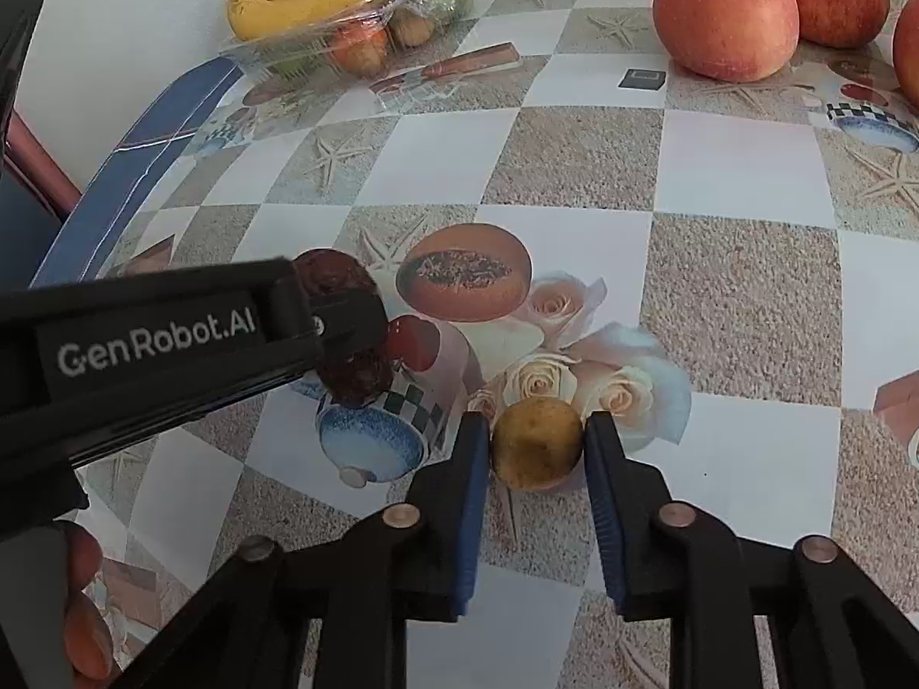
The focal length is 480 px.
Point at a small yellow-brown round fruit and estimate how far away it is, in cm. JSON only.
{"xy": [535, 444], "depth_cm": 11.4}
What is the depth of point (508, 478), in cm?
11.8
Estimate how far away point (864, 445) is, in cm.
10.9
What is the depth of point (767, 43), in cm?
16.6
